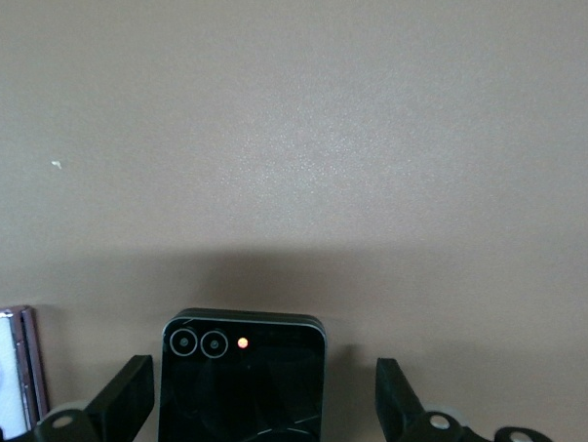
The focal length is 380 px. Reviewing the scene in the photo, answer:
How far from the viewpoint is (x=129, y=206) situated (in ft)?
0.575

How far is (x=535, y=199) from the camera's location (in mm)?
176

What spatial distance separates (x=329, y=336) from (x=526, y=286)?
0.095 m

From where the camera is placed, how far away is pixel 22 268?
175mm

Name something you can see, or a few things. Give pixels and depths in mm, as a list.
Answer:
- small squarish black phone (244, 394): 162 mm
- lavender-white phone (5, 370): 160 mm

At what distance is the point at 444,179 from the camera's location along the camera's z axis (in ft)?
0.576

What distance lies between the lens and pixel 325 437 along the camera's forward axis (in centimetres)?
17.9

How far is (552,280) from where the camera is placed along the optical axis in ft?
0.579

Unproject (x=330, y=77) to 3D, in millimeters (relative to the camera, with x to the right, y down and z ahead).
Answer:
(17, -66, 174)

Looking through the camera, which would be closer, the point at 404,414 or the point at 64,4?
the point at 404,414

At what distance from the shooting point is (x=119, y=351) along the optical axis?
177 mm

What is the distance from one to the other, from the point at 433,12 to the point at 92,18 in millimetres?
158

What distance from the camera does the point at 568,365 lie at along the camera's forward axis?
0.177 metres

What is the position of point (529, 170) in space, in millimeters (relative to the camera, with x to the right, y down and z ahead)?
(110, -24, 176)

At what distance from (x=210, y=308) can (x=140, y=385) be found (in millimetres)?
47

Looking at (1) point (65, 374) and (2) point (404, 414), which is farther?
(1) point (65, 374)

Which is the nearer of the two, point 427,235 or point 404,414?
point 404,414

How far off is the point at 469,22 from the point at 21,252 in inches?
9.24
